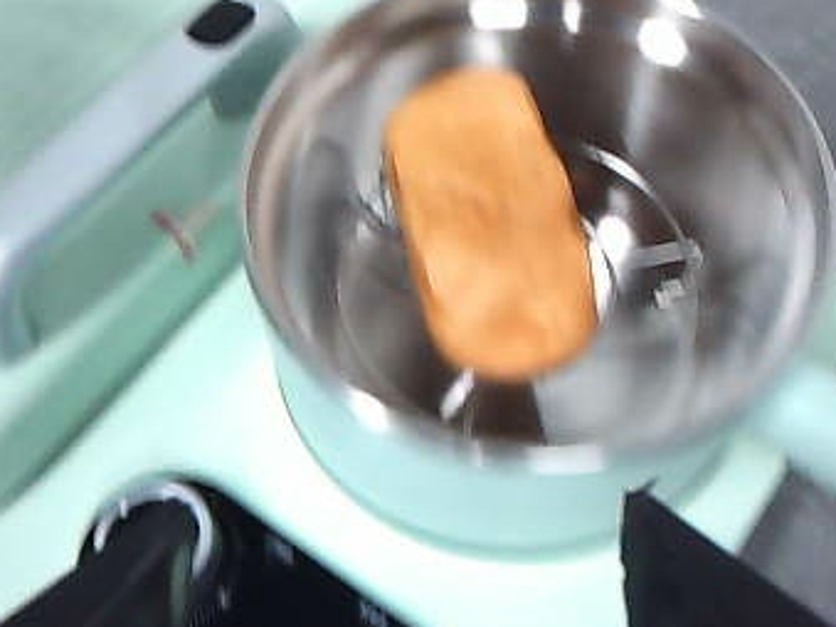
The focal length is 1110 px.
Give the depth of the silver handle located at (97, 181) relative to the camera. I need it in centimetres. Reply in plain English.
The camera is separated from the silver handle located at (97, 181) by 31.2 centimetres.
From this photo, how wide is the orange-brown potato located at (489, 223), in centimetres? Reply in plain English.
The orange-brown potato located at (489, 223) is roughly 4.6 centimetres across.
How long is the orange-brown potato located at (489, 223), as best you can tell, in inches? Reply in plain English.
Lengthwise, the orange-brown potato located at (489, 223) comes in at around 3.5 inches.
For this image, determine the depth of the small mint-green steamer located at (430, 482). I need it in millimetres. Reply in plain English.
The small mint-green steamer located at (430, 482) is at a depth of 279 millimetres.
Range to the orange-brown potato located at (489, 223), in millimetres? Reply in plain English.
The orange-brown potato located at (489, 223) appears at a camera distance of 288 millimetres.
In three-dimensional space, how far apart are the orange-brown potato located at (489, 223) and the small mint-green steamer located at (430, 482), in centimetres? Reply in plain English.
As the crow flies, the orange-brown potato located at (489, 223) to the small mint-green steamer located at (430, 482) is 6.8 centimetres.
